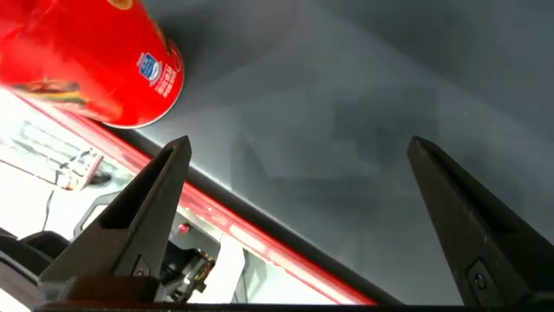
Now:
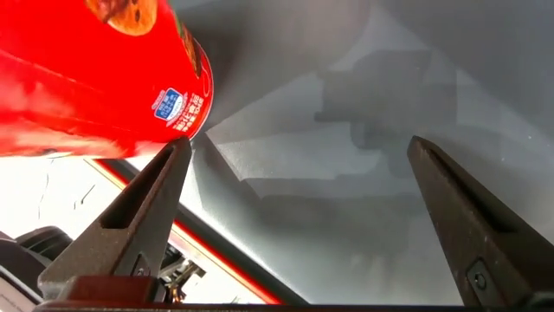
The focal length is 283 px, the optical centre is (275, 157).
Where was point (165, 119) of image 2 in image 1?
[148, 78]
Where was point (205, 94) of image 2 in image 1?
[177, 69]
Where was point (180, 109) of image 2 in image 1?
[158, 73]
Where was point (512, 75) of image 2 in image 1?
[403, 35]
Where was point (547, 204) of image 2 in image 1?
[442, 126]
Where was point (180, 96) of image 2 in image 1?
[156, 62]
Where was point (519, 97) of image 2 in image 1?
[411, 50]
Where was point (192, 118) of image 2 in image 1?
[169, 85]
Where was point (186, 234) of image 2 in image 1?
hidden
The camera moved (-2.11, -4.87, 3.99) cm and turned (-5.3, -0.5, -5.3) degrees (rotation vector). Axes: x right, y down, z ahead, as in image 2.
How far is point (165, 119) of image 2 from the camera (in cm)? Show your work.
In image 1: (148, 78)
Lens distortion: small
With the camera's turn undone = (148, 78) rotated by (5.3, 0.5, 5.3) degrees = (156, 38)
Shift in y = 38 - 119 = -81 px
Pixels from centre = 38 - 157 = -119 px
Depth = (focal length * move down - pixels from centre * move ahead) / shift = (283 * (-4.87) - (-119) * 3.99) / (-81) = (-1378.21 - (-474.81)) / (-81) = -903.4 / (-81) = 11.2 cm
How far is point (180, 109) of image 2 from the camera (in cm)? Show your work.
In image 1: (158, 73)
Lens distortion: small
With the camera's turn undone = (158, 73) rotated by (5.3, 0.5, 5.3) degrees = (167, 33)
Shift in y = 33 - 109 = -76 px
Pixels from centre = 33 - 157 = -124 px
Depth = (focal length * move down - pixels from centre * move ahead) / shift = (283 * (-4.87) - (-124) * 3.99) / (-76) = (-1378.21 - (-494.76)) / (-76) = -883.45 / (-76) = 11.6 cm
